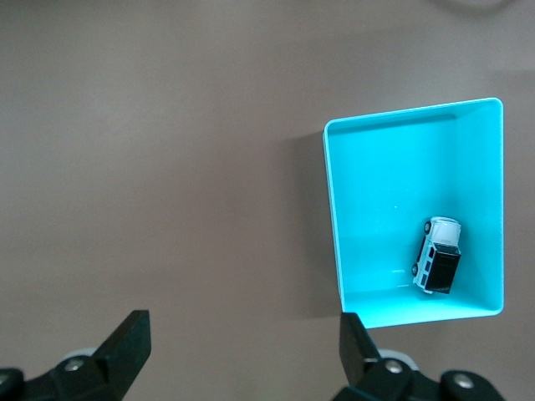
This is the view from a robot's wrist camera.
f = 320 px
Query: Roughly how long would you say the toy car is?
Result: Physically, the toy car is about 13.0 cm in length.
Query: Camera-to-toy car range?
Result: Along the camera's viewing axis, the toy car is 52.8 cm out.
